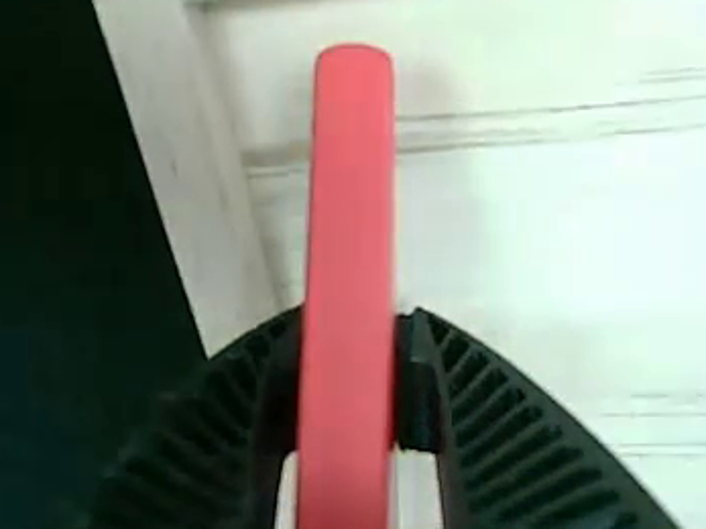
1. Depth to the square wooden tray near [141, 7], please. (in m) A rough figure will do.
0.12 metres.
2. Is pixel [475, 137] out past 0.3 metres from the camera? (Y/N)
N.
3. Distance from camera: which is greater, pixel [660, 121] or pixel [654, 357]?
Pixel [654, 357].
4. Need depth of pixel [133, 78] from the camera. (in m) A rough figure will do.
0.12 metres.
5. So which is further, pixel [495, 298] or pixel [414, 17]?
Pixel [495, 298].
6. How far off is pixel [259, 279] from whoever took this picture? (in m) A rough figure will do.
0.14 metres.
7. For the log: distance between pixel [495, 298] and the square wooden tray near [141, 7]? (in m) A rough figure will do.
0.07 metres.
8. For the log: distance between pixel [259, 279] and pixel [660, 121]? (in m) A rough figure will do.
0.06 metres.
